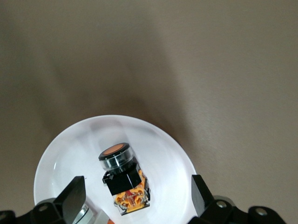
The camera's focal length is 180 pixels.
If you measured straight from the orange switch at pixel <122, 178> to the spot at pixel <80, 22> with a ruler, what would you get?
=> 0.174m
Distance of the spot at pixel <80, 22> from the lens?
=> 0.197m
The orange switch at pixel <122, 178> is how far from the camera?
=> 0.183m
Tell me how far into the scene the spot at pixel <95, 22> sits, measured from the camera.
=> 0.196m
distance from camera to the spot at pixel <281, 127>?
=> 0.197m
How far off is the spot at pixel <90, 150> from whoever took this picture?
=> 0.208m
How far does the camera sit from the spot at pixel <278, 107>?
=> 0.195m
